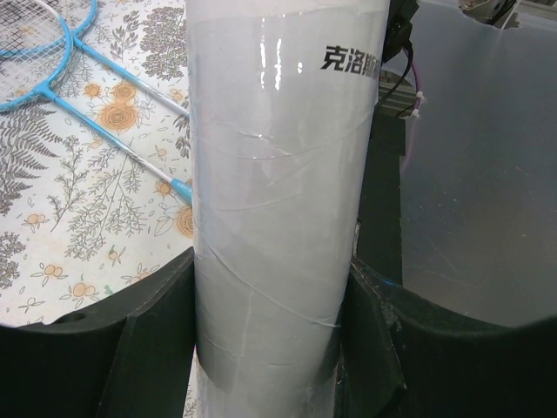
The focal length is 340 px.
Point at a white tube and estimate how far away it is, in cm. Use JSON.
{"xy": [278, 218], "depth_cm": 9.1}
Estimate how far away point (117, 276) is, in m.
0.332
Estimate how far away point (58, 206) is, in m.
0.356
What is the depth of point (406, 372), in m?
0.065
